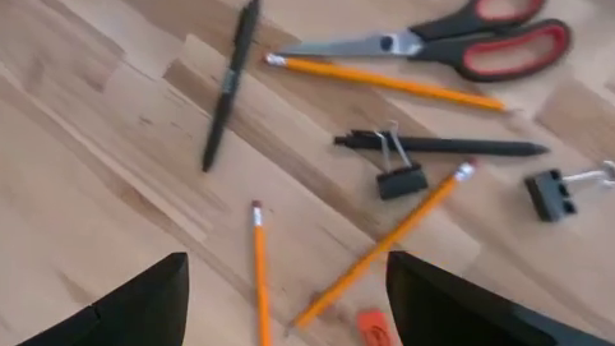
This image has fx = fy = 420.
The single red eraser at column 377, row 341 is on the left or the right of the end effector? right
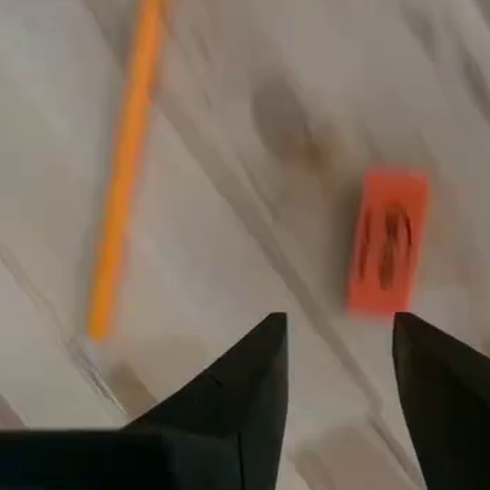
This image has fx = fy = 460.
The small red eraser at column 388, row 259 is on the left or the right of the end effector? right
